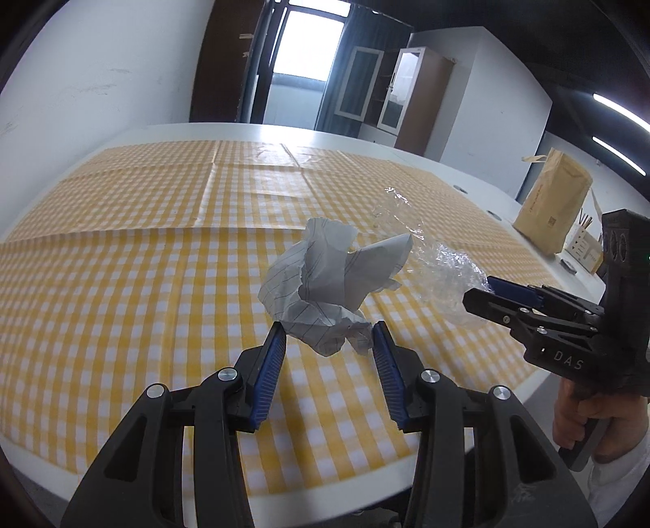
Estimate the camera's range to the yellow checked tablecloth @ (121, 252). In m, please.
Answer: 0.203
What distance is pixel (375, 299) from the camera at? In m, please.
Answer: 0.250
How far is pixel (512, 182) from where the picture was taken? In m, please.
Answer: 2.511
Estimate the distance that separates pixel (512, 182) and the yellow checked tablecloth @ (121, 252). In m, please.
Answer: 3.716
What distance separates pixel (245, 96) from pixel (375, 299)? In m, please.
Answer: 3.231
